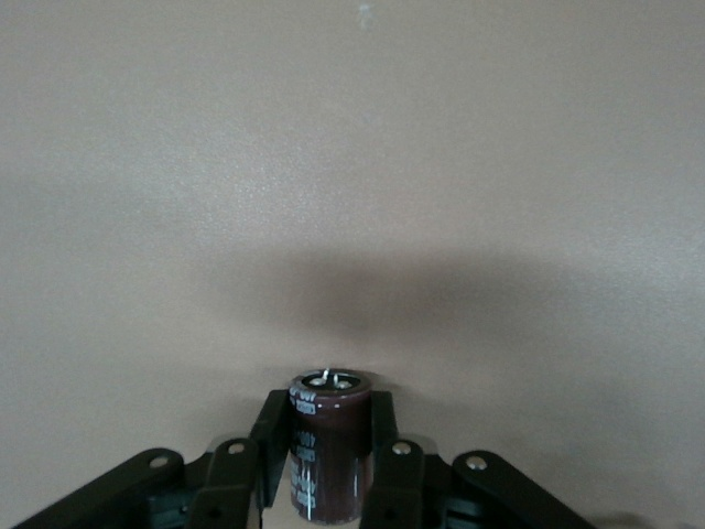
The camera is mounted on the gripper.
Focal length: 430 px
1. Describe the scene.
Two black gripper fingers at the bottom of the view are on either side of a brown cylindrical capacitor with white printing and metal terminals on top. Behind it is a plain, pale grey-beige surface with soft shadows and a small whitish mark near the top. Nothing else is on the surface.
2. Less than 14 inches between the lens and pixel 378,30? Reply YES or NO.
YES
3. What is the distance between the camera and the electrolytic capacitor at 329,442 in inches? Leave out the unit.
5.5
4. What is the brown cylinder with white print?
An electrolytic capacitor
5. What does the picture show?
A black gripper with a brown electrolytic capacitor between its fingers, against a plain pale surface.
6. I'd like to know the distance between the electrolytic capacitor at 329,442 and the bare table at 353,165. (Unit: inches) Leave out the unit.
3.9
